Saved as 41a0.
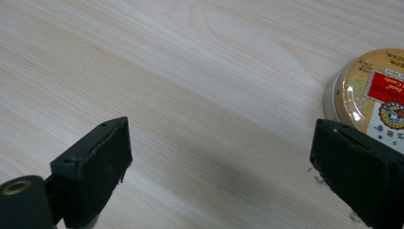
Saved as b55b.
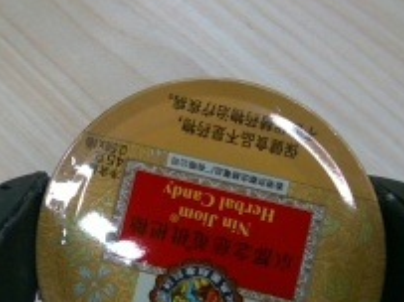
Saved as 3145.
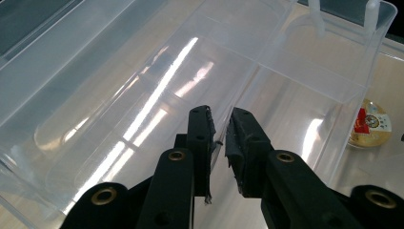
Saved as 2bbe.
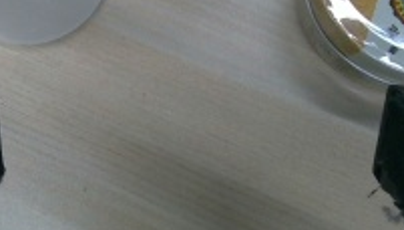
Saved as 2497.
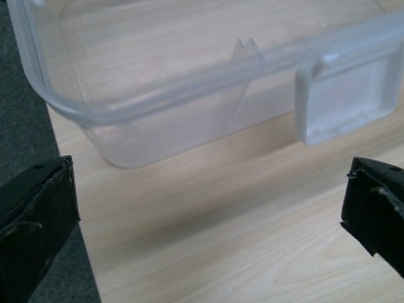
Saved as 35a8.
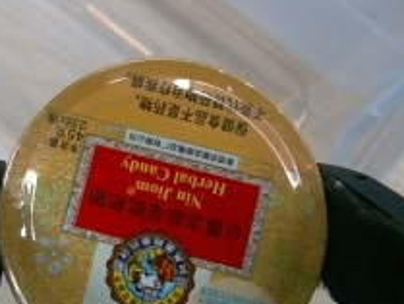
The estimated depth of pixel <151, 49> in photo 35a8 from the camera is 241 millimetres.
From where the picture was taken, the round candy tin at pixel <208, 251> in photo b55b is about 75 millimetres away.
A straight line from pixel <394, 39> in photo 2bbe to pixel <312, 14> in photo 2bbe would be 25 millimetres long.
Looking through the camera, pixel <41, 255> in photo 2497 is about 70 millimetres away.
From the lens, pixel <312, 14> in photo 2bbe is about 142 millimetres away.
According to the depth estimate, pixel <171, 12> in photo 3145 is 399 millimetres from the camera.
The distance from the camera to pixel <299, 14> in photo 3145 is 389 millimetres.
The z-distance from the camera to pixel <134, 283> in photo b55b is 74 millimetres.
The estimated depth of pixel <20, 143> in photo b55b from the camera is 162 millimetres.
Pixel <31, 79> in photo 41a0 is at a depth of 170 millimetres.
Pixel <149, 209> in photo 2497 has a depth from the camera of 200 millimetres.
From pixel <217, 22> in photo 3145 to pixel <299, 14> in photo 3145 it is 157 millimetres.
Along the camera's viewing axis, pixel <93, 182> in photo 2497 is 200 millimetres out.
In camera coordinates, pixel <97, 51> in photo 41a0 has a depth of 173 millimetres.
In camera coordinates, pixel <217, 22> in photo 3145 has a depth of 383 millimetres.
